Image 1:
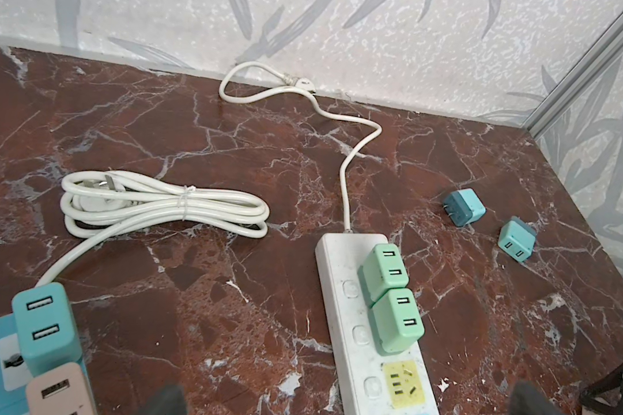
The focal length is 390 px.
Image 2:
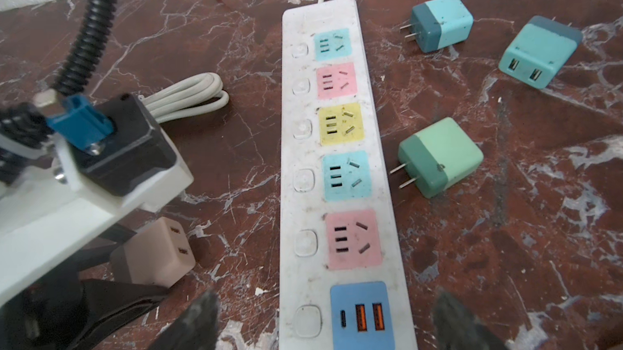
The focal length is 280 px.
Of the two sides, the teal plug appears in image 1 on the left.
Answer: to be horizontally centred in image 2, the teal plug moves left.
